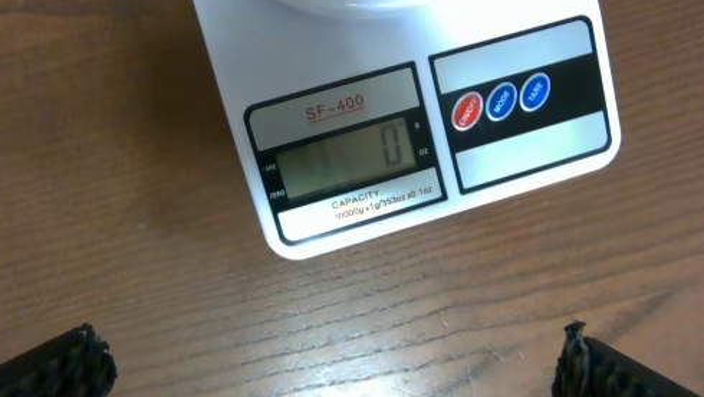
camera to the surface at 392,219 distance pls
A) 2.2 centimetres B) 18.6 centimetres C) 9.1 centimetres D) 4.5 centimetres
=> B
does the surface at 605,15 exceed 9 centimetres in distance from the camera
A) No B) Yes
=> B
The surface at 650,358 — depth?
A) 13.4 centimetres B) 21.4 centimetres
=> B
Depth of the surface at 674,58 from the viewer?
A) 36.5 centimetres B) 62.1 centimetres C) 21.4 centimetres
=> C
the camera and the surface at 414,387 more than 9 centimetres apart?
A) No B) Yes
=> B
